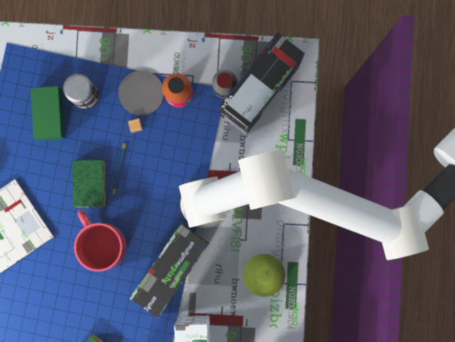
> So how far is the mug at [99, 245] from the coaster at [141, 92]? I need it in feet.
1.0
> So how far is the box at [261, 83] from the spot at [51, 133]? I need it in feet.
1.4
> So how far is the spot at [174, 239] from the spot at [427, 149]? I need it in feet.
3.7
> So how far is the spot at [426, 151] from the spot at [168, 250]? I need it in feet.
3.7
> So how far is the spot at [4, 115] from the spot at [206, 208]? I need it in feet.
1.7
> Range to the box at [261, 83]? I need it in feet.
6.8
> What's the depth to the coaster at [141, 92]? I need it in feet.
7.4
